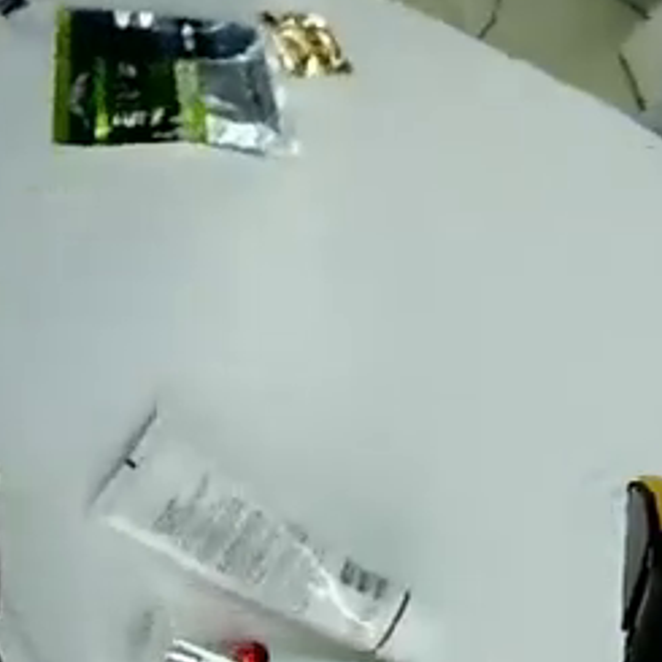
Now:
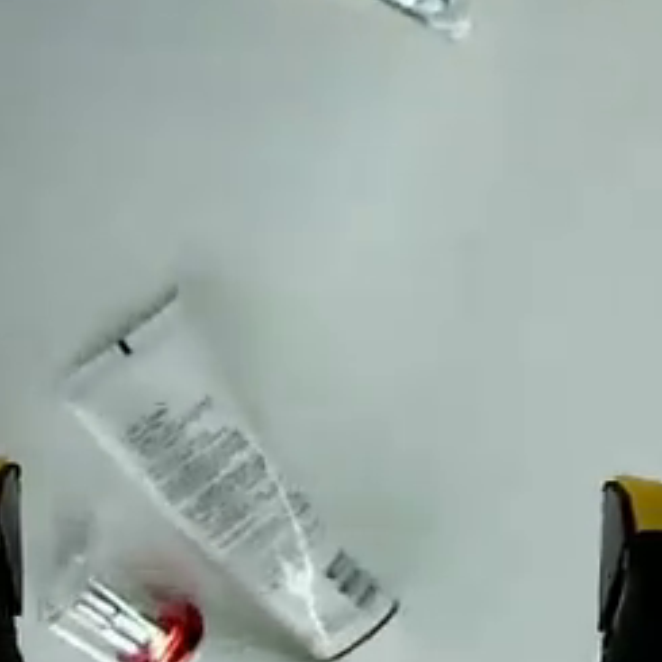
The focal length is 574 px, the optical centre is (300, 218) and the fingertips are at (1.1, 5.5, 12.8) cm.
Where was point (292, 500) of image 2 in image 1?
[292, 532]
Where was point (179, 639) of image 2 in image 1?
out of view
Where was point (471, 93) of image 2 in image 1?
[320, 195]
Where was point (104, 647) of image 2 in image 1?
out of view
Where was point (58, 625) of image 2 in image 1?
out of view
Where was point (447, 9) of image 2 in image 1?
[279, 137]
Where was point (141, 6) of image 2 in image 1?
[48, 207]
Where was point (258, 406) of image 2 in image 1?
[247, 476]
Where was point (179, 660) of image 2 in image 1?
out of view
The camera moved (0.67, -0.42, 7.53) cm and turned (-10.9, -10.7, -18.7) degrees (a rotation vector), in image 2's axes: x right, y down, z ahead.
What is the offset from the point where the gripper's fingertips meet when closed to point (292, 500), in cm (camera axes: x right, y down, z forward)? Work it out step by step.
Same point in image 1: (292, 532)
Lens distortion: too large to triangulate
Estimated depth: about 21.2 cm
Right of the camera: about -0.3 cm
Down from the camera: about 11.4 cm
Offset = (right, down, depth) - fingertips = (-0.3, 11.4, 21.2) - (1.1, 5.5, 12.8) = (-1.4, 5.9, 8.4) cm
Between the fingers? no
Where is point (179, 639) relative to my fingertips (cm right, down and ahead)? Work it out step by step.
Same point in image 1: out of view, so can't triangulate
Estimated depth: about 15.6 cm
Right of the camera: about -4.2 cm
Down from the camera: about 14.6 cm
Offset = (right, down, depth) - fingertips = (-4.2, 14.6, 15.6) - (1.1, 5.5, 12.8) = (-5.3, 9.1, 2.8) cm
Between the fingers? no
